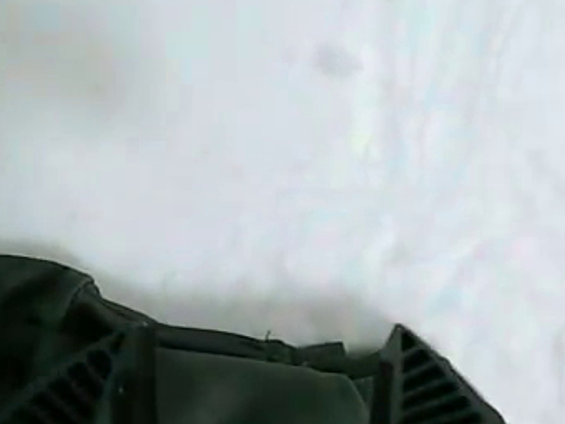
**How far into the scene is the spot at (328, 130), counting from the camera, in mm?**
196 millimeters.

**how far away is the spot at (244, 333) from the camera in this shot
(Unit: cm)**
20.7 centimeters.

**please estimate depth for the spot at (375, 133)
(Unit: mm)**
197 millimeters.

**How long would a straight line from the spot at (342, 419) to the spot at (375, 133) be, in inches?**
2.8 inches.

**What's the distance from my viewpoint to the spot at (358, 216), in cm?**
20.1 centimeters.

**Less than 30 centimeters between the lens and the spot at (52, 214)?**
Yes.

